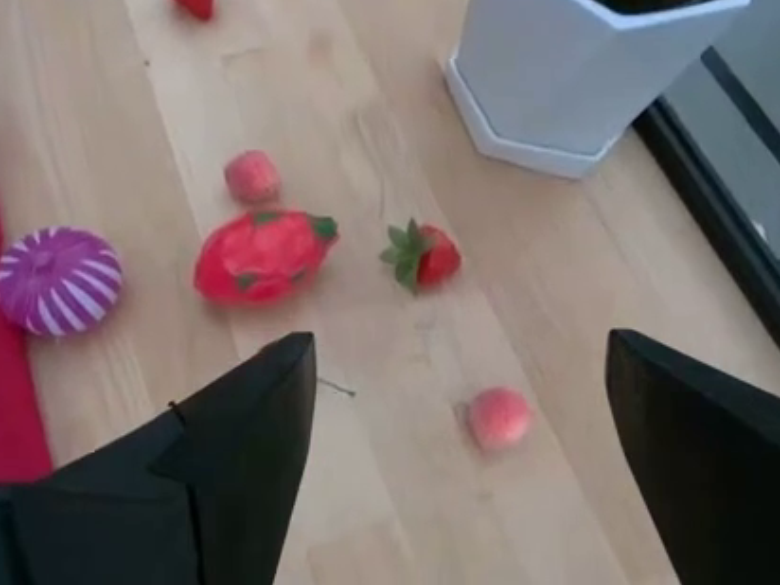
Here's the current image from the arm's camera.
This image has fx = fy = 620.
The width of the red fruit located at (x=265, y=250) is six centimetres.
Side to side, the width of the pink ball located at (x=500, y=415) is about three centimetres.
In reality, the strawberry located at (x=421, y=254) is three centimetres wide.
